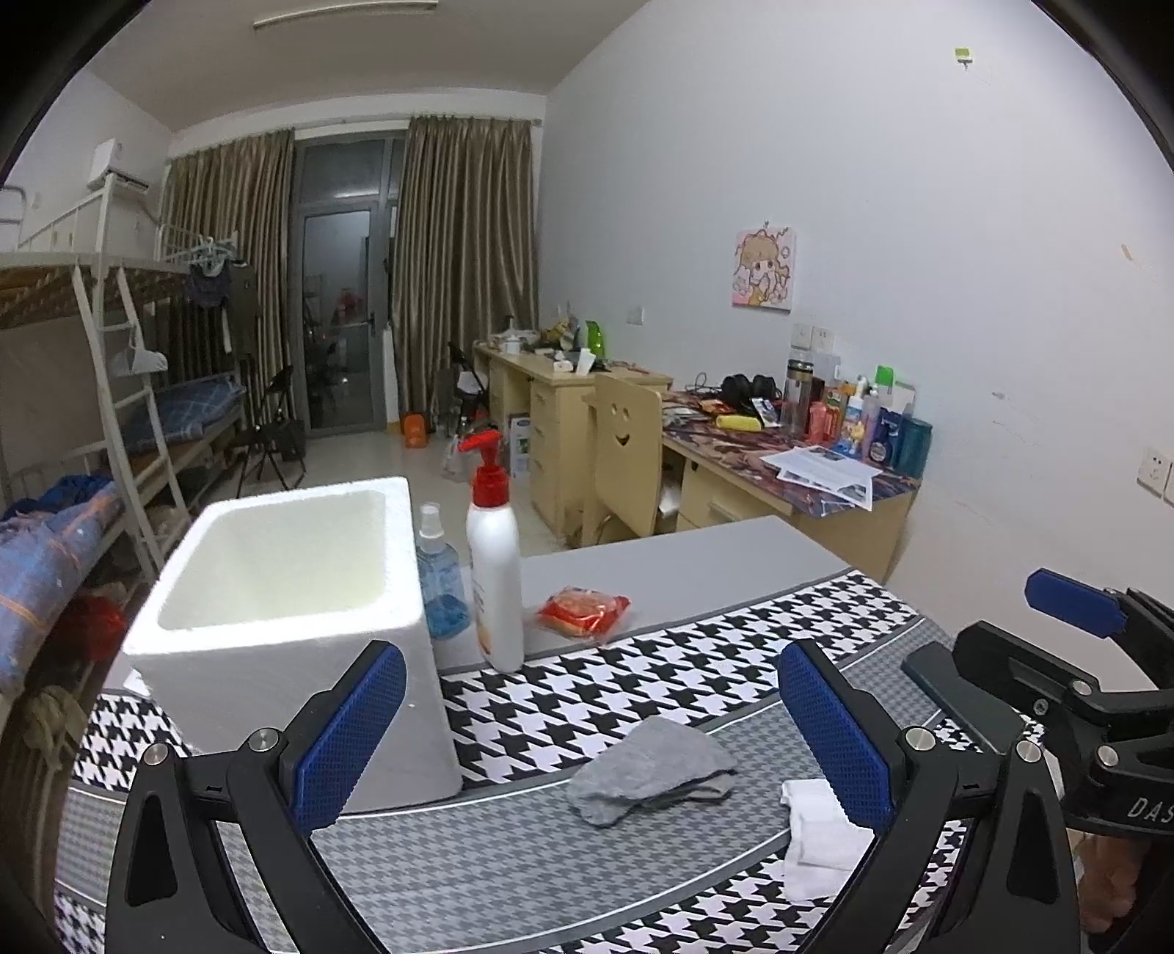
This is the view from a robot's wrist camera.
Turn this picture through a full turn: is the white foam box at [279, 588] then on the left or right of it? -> left
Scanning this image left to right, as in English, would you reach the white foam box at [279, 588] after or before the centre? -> before
